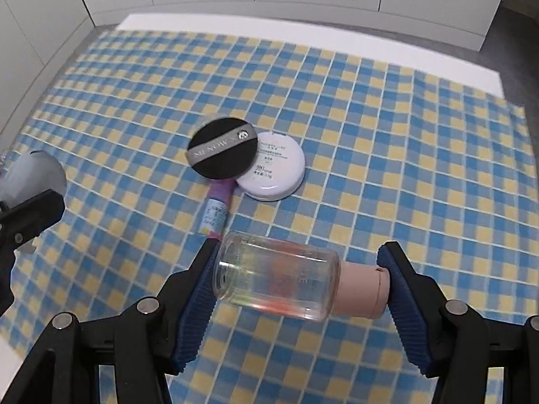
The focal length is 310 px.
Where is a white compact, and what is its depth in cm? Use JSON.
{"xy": [276, 173], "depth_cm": 22.8}
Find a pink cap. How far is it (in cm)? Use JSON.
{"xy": [362, 292], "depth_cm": 9.6}
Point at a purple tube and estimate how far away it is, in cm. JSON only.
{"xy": [221, 191], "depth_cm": 22.4}
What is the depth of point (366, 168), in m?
0.247
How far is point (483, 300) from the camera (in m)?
0.186
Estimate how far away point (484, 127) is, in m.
0.270
